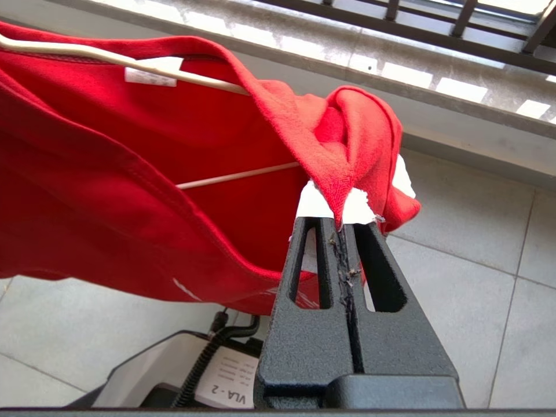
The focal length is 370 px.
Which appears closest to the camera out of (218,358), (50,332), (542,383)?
(218,358)

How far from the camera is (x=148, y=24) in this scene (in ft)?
2.925

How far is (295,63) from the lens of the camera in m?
0.817

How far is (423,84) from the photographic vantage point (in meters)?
0.731

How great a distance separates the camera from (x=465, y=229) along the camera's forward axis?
2.990 ft

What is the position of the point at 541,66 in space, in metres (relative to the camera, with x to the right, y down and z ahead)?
(0.490, -0.264, 0.663)

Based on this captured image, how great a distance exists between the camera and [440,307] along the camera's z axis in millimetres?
868

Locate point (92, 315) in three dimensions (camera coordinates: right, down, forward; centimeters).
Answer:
(-47.2, 27.3, 98.1)

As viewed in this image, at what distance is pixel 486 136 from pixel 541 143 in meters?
0.108

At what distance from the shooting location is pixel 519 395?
795mm

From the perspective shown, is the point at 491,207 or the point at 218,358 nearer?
the point at 218,358

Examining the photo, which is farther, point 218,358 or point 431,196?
point 431,196

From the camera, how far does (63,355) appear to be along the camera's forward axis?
37.85 inches

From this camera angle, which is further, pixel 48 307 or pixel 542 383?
pixel 48 307

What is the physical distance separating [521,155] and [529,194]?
151mm

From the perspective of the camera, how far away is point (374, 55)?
0.762 meters

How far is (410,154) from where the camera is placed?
990mm

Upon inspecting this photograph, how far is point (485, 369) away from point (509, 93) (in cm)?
60.5

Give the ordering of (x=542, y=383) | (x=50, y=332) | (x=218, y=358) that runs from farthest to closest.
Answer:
(x=50, y=332) > (x=542, y=383) > (x=218, y=358)

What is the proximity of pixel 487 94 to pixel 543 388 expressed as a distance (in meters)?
0.659

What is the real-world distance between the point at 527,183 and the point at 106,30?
3.814 ft

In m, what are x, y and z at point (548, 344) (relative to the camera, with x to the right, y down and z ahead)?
(0.621, 0.312, 0.815)

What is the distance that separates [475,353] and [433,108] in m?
0.564
